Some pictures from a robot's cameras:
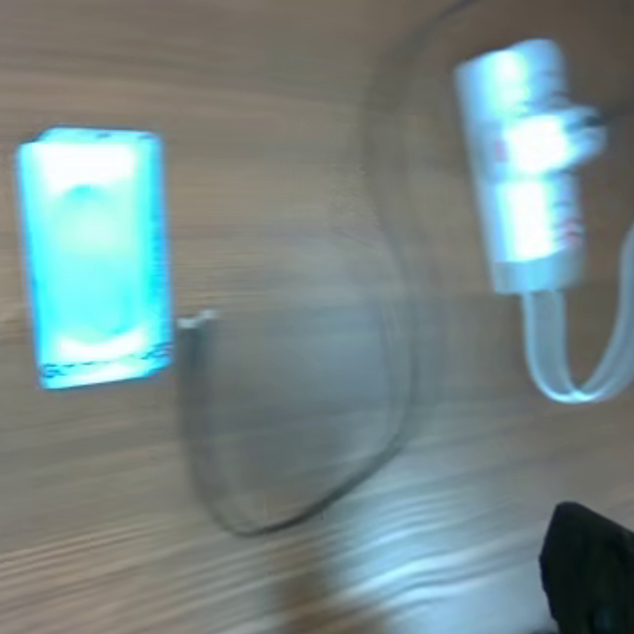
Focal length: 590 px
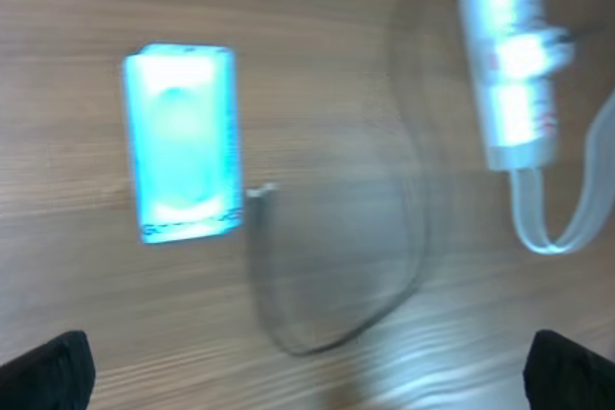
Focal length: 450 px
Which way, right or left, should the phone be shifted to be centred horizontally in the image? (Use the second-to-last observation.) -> Right.
